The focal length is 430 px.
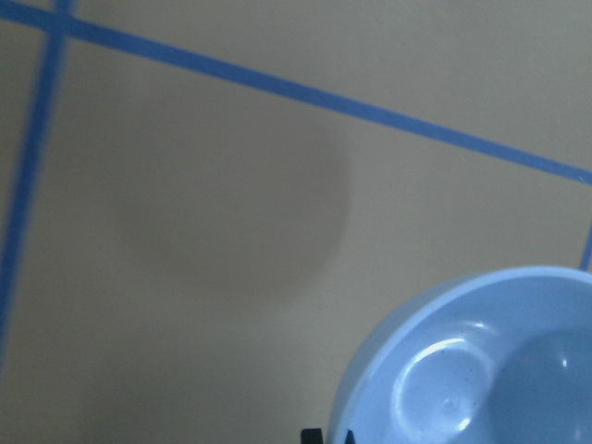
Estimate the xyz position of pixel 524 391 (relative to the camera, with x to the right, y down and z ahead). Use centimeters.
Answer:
(10.3, 7.6, 19.4)

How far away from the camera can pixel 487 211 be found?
1.028ft

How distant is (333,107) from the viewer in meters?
0.267

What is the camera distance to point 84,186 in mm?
232

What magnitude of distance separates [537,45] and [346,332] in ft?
0.802

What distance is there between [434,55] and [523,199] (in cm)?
12.8

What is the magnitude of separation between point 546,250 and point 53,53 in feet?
1.172

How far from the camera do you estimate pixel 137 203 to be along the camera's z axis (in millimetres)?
242

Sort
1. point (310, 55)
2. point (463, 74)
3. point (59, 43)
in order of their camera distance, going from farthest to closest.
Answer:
point (463, 74) → point (310, 55) → point (59, 43)

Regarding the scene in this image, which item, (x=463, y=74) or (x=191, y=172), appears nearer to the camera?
(x=191, y=172)

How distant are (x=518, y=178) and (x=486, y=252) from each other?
0.060 metres

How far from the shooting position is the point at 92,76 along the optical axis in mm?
226

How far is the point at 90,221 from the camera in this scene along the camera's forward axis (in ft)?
0.773

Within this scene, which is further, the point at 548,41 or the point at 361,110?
the point at 548,41

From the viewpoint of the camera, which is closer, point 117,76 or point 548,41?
point 117,76

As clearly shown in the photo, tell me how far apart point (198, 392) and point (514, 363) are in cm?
18.1

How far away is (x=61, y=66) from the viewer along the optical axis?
0.221 m

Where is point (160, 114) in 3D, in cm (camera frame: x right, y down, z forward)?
(-7.5, -6.1, 23.9)

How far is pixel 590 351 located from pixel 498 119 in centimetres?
17.9

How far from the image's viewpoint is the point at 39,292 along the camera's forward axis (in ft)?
0.759

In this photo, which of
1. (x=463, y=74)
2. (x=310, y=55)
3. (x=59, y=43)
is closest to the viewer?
(x=59, y=43)

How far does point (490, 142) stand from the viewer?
305mm

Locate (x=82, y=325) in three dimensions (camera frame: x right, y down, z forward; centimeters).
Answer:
(-12.0, 5.7, 24.1)
